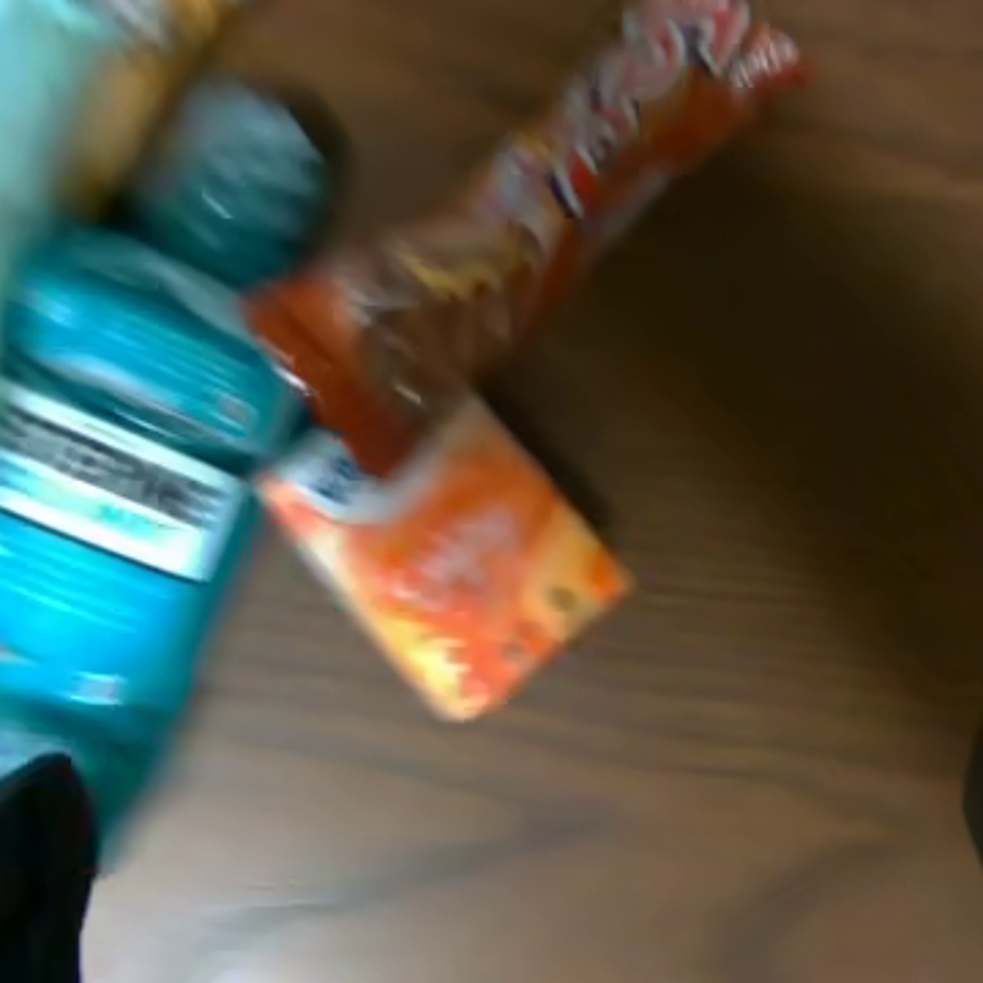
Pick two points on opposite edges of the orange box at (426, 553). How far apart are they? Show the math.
True size ≈ 5.6 cm
Edges: (352, 616), (536, 462)
Apparent size = √((536 − 352)² + (616 − 462)²) = 240 px
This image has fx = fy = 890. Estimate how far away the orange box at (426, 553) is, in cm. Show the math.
Depth = focal length × true size / apparent size = 890 × 5.6 / 240 = 20.8 cm
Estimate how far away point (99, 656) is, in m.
0.18
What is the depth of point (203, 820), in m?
0.21
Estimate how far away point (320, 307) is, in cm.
19.5
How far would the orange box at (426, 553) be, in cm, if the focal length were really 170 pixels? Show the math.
Depth = focal length × true size / apparent size = 170 × 5.6 / 240 = 4.0 cm
